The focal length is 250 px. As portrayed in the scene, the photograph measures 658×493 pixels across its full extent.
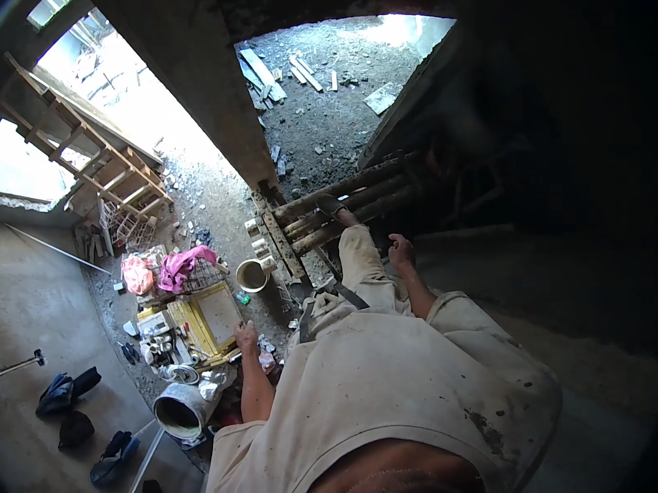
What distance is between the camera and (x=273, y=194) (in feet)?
4.691

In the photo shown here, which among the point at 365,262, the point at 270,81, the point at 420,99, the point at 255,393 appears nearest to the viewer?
the point at 255,393

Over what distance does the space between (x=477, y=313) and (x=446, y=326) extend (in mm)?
53

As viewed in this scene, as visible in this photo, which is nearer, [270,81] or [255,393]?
[255,393]

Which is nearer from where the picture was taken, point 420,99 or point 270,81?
point 420,99

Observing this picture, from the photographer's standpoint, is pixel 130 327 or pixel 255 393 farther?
pixel 130 327

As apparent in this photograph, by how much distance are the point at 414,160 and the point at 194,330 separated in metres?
2.322

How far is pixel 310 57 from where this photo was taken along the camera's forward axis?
3.142 metres

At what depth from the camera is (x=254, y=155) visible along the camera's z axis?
991 mm

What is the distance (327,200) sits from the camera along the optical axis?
1.350 metres

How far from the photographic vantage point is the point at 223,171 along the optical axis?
279.1cm

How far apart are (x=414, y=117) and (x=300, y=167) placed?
1.709 m

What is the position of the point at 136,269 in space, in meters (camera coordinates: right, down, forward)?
(-1.806, 0.207, 1.875)

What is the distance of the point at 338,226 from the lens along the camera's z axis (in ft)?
4.469

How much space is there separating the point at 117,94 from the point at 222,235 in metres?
4.176

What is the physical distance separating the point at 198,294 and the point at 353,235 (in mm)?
1957

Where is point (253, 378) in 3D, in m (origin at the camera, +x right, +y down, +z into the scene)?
(-0.159, 0.286, 0.476)

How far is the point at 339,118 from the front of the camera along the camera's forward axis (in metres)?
3.014

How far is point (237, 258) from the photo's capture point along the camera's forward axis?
276.8 centimetres

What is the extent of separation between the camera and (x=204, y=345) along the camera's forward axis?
6.891 ft

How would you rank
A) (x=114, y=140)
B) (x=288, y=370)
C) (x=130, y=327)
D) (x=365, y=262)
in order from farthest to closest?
1. (x=130, y=327)
2. (x=114, y=140)
3. (x=365, y=262)
4. (x=288, y=370)

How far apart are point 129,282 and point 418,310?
2508 mm

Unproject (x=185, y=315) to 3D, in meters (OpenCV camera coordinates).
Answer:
(-1.353, 0.660, 2.060)
